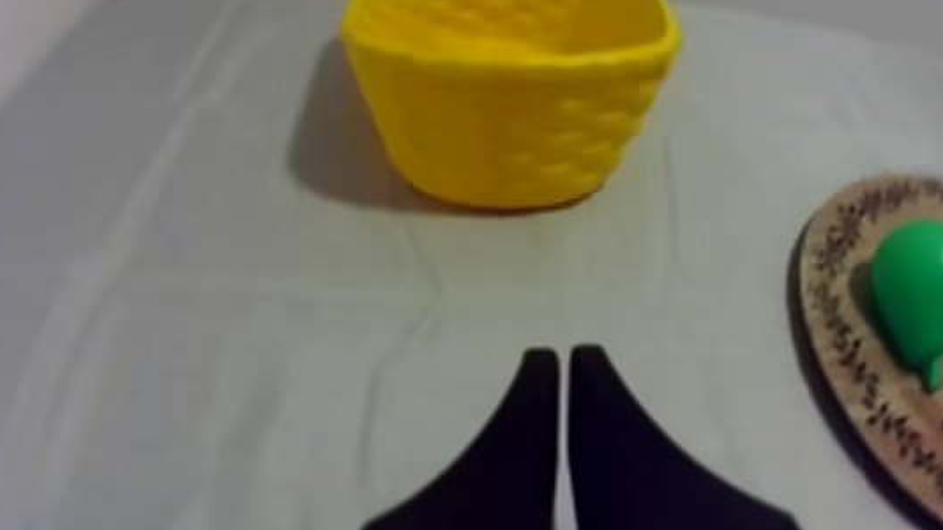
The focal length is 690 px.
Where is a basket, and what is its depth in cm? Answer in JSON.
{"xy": [511, 29], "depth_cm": 54.8}
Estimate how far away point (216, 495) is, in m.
0.27
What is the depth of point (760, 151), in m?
0.51
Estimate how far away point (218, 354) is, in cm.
32.4
